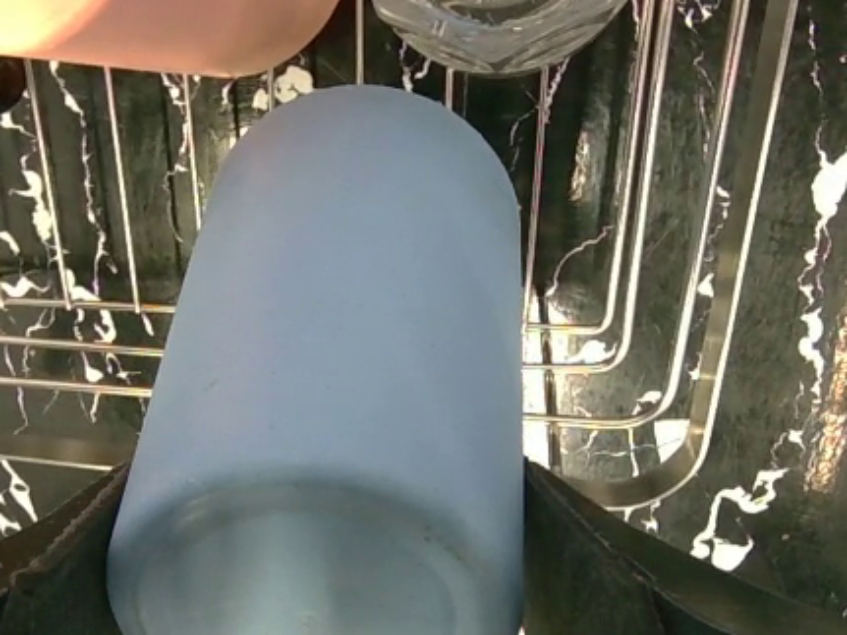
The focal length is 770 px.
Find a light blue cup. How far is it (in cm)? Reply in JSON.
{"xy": [317, 543], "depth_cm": 10.0}
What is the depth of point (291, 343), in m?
0.11
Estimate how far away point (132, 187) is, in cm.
31.0
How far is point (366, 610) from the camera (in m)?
0.10
